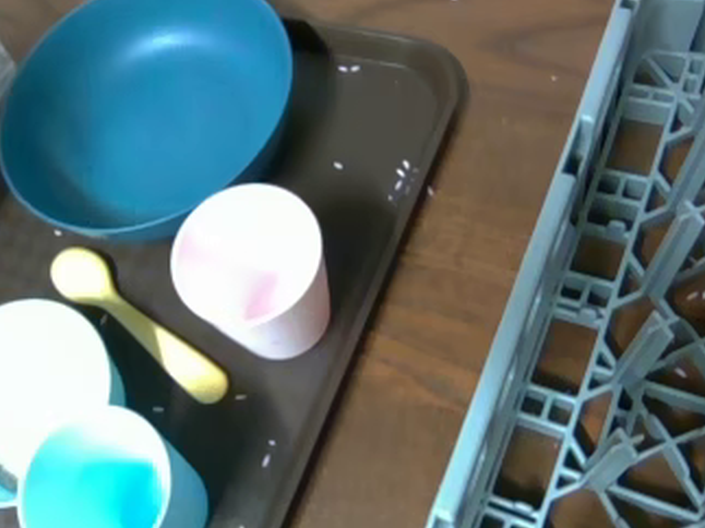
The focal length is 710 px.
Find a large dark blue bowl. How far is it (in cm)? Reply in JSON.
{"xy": [145, 110], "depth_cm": 50.5}
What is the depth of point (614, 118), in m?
0.40
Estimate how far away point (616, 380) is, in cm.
34.9
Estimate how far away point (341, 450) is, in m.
0.39
